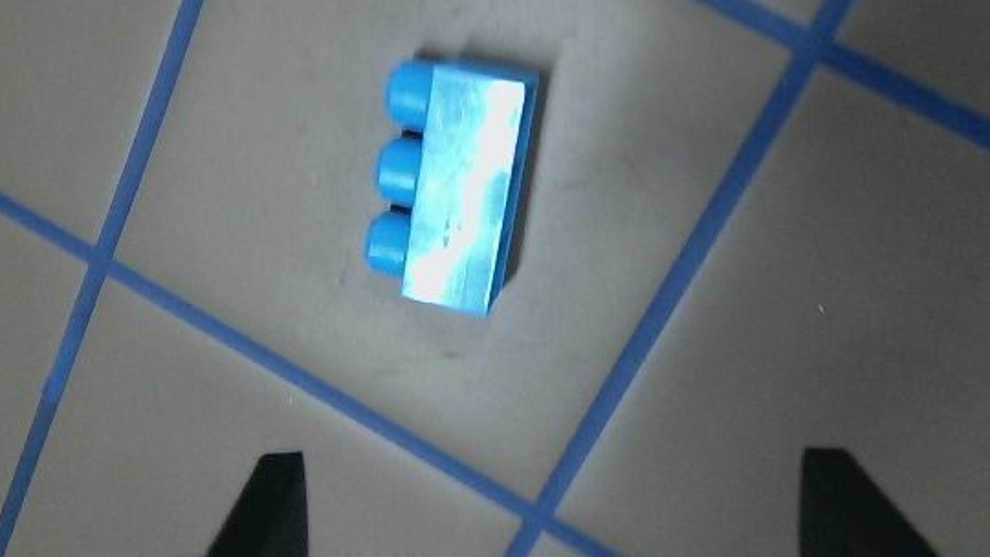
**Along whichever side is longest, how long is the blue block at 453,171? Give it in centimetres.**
9.6cm

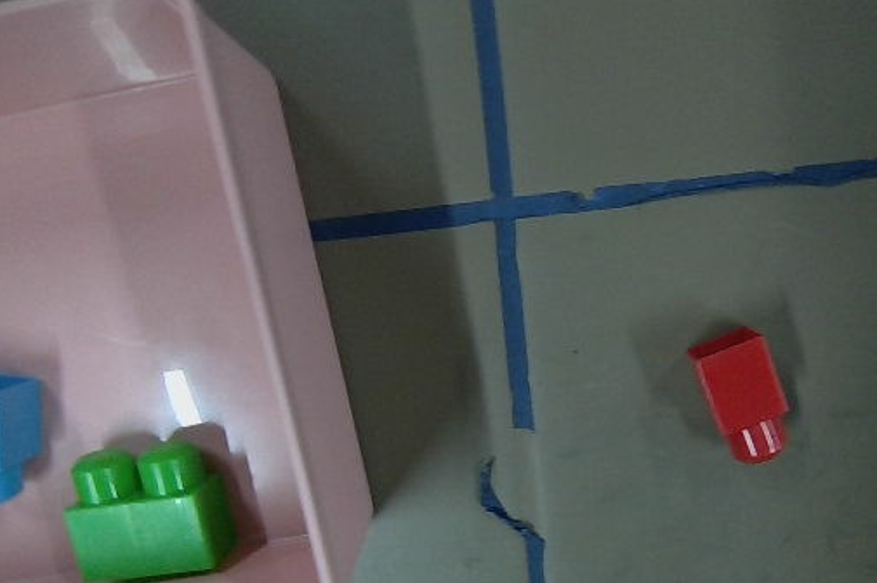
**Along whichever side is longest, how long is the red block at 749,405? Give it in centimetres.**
5.9cm

